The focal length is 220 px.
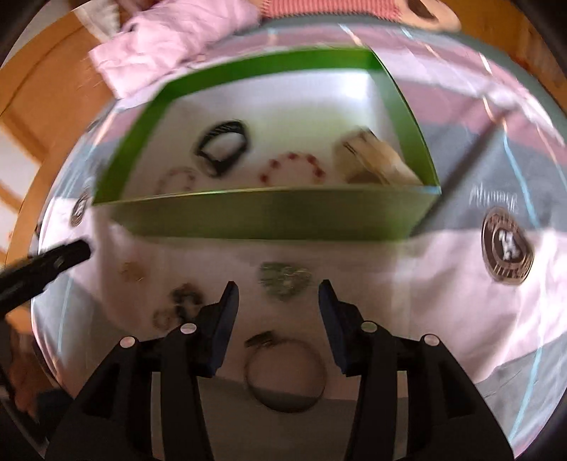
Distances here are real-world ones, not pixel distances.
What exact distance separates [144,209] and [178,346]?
11.8 cm

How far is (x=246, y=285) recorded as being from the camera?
165mm

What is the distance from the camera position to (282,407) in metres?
0.121

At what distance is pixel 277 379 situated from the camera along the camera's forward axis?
0.132m

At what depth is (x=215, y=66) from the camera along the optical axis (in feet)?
0.679

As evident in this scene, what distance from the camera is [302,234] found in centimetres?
15.9

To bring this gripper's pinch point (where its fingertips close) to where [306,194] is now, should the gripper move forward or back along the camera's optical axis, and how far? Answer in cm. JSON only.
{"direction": "back", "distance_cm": 2.0}

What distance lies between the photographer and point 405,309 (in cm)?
13.3

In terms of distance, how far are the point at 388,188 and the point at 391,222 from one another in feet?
0.128

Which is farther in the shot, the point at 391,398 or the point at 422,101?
the point at 422,101

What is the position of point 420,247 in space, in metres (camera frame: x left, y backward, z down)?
(-0.109, -0.144, 0.012)

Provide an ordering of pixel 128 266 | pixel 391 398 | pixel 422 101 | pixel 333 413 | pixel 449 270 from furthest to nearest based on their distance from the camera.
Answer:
1. pixel 422 101
2. pixel 128 266
3. pixel 449 270
4. pixel 333 413
5. pixel 391 398

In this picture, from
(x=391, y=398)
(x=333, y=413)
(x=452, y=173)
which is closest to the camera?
(x=391, y=398)

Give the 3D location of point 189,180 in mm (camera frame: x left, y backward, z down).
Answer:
(100, -222, -56)

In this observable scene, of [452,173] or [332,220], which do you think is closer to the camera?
[332,220]

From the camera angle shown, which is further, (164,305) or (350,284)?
(164,305)

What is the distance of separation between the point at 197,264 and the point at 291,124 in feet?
0.588

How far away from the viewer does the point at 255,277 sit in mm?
166

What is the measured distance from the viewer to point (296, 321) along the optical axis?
0.147m

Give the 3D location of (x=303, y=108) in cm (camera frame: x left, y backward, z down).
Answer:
(-2.9, -23.6, -15.0)

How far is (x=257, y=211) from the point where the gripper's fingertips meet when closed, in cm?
5.1

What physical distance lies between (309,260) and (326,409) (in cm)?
11.7

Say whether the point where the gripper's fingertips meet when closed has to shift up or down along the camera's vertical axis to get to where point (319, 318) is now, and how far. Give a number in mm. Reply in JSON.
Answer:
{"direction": "down", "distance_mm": 25}

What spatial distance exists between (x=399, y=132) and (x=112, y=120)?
62.6cm

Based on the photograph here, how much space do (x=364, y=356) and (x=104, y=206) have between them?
0.209 metres

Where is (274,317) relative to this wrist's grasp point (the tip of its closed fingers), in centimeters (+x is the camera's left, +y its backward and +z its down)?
(0.5, -2.2, 2.6)

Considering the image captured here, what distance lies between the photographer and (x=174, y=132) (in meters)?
0.263
